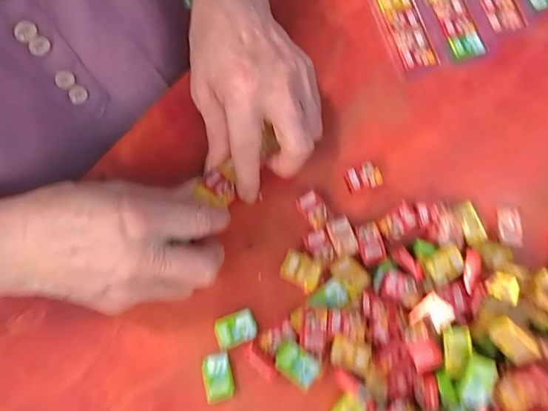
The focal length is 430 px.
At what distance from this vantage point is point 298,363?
10.79 inches

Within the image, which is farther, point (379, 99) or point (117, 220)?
point (379, 99)

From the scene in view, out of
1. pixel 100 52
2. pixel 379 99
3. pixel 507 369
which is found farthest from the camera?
pixel 379 99

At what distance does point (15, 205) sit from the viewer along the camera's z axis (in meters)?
0.236

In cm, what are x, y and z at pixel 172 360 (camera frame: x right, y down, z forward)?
(-6.8, 10.3, 28.5)

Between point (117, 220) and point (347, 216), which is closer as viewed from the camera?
point (117, 220)

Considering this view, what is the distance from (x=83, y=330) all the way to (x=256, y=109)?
0.187 meters

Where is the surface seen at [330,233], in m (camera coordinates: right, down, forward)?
(0.040, 0.020, 0.301)

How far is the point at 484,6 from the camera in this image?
348 millimetres

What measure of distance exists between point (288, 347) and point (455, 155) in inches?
7.49

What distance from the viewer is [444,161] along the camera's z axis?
32.4 centimetres

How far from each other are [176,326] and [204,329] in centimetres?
2.0

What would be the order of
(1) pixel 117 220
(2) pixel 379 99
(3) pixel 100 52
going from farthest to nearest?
1. (2) pixel 379 99
2. (3) pixel 100 52
3. (1) pixel 117 220

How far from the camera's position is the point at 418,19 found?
13.40 inches

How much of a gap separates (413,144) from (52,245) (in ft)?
0.840

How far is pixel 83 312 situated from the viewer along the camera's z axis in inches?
11.45

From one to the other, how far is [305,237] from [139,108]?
16.8 centimetres

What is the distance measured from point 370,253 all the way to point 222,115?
14.1cm

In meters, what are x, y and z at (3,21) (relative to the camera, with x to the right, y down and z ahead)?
(-0.153, -0.104, 0.242)

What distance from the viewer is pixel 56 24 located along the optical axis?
0.265 metres

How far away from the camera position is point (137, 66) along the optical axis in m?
0.313

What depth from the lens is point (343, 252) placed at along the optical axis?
0.298 m
